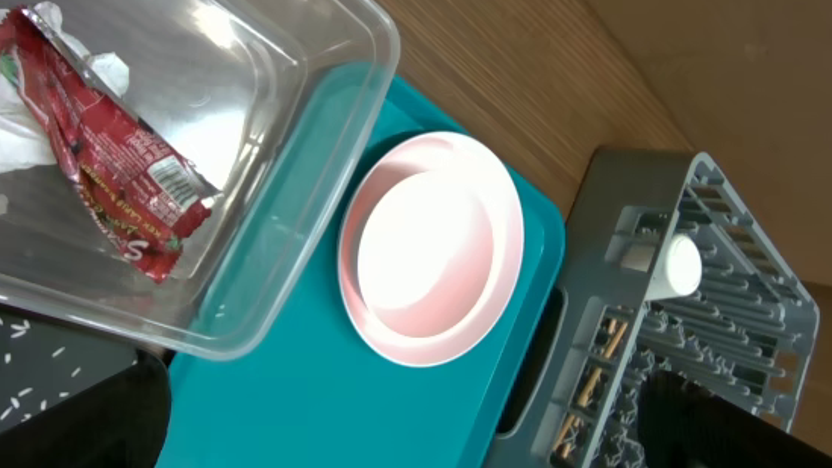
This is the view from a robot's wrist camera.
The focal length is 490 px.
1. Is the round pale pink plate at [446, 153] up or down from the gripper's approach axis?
down
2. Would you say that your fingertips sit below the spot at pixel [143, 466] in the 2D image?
no
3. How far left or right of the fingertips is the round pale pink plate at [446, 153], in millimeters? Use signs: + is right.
31
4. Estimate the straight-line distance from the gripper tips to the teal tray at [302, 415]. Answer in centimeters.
29.5
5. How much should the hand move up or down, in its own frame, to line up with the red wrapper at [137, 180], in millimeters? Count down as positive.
26
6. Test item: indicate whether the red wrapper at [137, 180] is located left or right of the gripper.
left
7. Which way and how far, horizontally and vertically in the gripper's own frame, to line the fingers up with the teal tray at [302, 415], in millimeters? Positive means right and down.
-76, 216
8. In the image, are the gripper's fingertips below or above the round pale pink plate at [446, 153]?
below
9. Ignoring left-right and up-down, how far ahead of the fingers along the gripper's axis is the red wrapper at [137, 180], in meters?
0.171
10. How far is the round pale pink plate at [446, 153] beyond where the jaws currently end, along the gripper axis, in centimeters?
30.1
